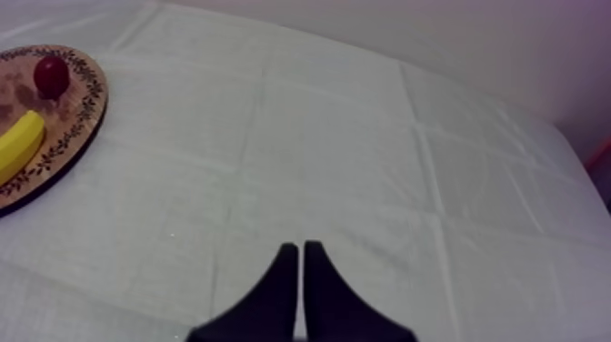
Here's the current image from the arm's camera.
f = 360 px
Prompt: how far is the spot at 105,324 from the spot at 230,179 in real life
Measure in m. Leave out the unit.
Response: 0.178

Prompt: Looking at this photo, what's the depth of the spot at 31,19? Measure in m. Leave out the unit.
Response: 0.444

Prompt: Give the depth of the spot at 416,124 relative to the camera. Measure in m. Leave out the unit.
Response: 0.486

Prompt: The spot at 482,324 from the spot at 156,238, distance? Measure in m. Leave out the unit.
Response: 0.300

Prompt: how far apart the spot at 416,124 and the spot at 31,19
Measure in m. Leave out the unit.
Response: 0.694

